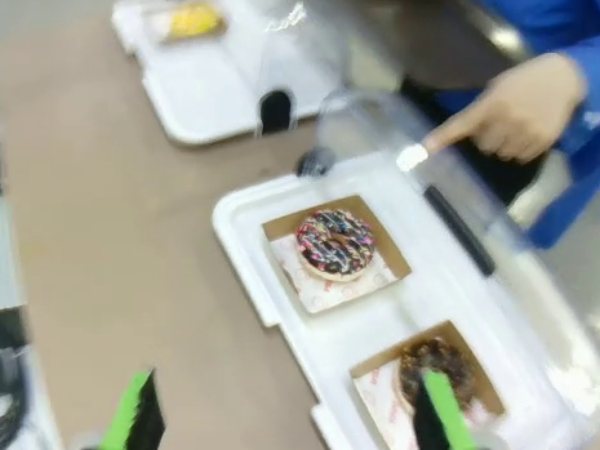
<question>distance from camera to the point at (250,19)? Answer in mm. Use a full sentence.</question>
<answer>In camera coordinates, the point at (250,19) has a depth of 869 mm.</answer>
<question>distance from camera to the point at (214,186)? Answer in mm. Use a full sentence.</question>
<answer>In camera coordinates, the point at (214,186) has a depth of 616 mm.</answer>
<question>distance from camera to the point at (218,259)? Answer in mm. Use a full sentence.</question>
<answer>In camera coordinates, the point at (218,259) has a depth of 552 mm.</answer>
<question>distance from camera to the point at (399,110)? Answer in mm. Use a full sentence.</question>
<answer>In camera coordinates, the point at (399,110) has a depth of 485 mm.</answer>
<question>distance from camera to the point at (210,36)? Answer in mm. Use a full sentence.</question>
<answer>In camera coordinates, the point at (210,36) has a depth of 813 mm.</answer>
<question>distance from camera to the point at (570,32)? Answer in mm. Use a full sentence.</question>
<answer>In camera coordinates, the point at (570,32) has a depth of 588 mm.</answer>
